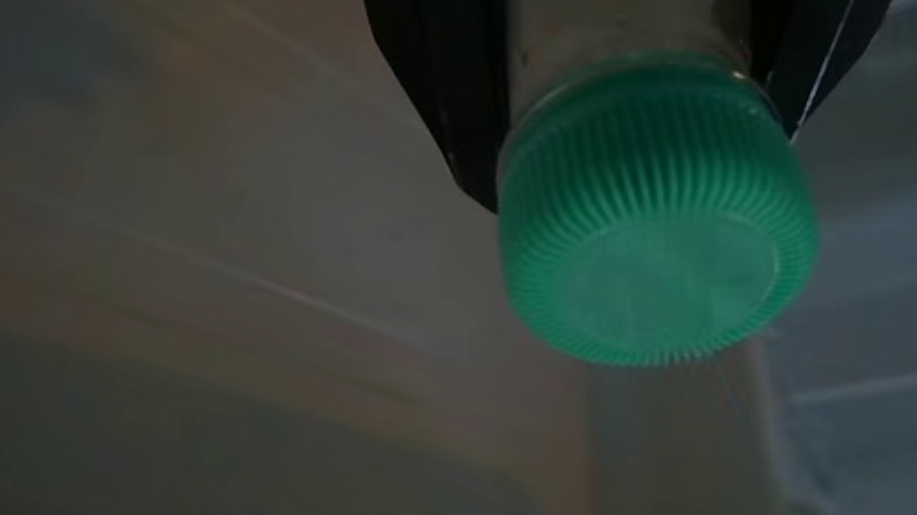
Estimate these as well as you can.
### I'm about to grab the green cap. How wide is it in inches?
1.2 inches

